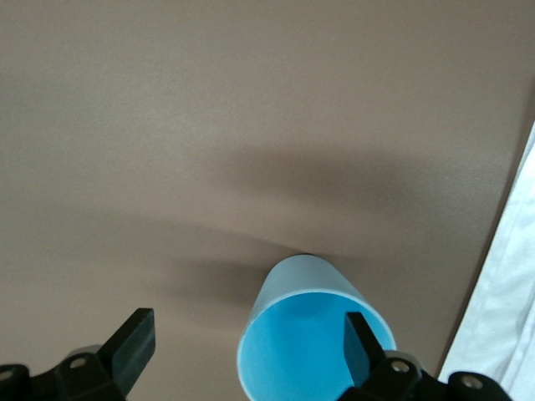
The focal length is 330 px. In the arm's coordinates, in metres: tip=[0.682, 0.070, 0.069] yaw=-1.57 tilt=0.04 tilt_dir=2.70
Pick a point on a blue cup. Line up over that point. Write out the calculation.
Blue cup: at (290, 348)
Going straight down, the gripper lands at: (257, 277)
Gap right in the picture: about 0.022 m
Gap up in the picture: about -0.037 m
Picture right, in the arm's axes = (cos(yaw), sin(yaw)) = (cos(-1.57), sin(-1.57)) = (0.001, -1.000)
Picture up, in the arm's axes = (-sin(yaw), cos(yaw)) = (1.000, 0.001)
Move = gap right * picture right + gap up * picture up = 0.022 * (0.001, -1.000) + (-0.037) * (1.000, 0.001) = (-0.037, -0.022) m
New position = tip + move = (0.682, 0.070) + (-0.037, -0.022) = (0.645, 0.048) m
Distance to move = sqrt((-0.037)^2 + (-0.022)^2) = 0.043 m
Lined up before moving (within 0.02 m)? 0.043 >= 0.02, so no
